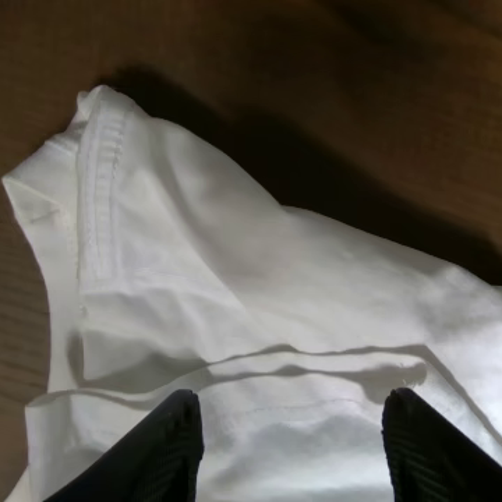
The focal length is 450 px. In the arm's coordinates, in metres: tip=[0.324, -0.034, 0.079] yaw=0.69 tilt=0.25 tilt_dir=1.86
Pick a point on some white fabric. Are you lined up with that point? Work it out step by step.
White fabric: pixel (229, 299)
Spot straight below the gripper: (272, 300)
Offset right in the image ≈ -0.016 m
Offset up in the image ≈ -0.001 m
Image right, in the arm's axes = (cos(yaw), sin(yaw)) = (cos(0.69), sin(0.69)) = (0.771, 0.637)
Image up, in the arm's axes = (-sin(yaw), cos(yaw)) = (-0.637, 0.771)
Move = offset right × image right + offset up × image up = -0.016 × (0.771, 0.637) + (-0.001) × (-0.637, 0.771) = (-0.012, -0.011) m
New position = tip + move = (0.324, -0.034) + (-0.012, -0.011) = (0.312, -0.045) m
Length of the move = √((-0.012)² + (-0.011)²) = 0.016 m
Lined up (within 0.02 m)? 0.016 < 0.02, so yes
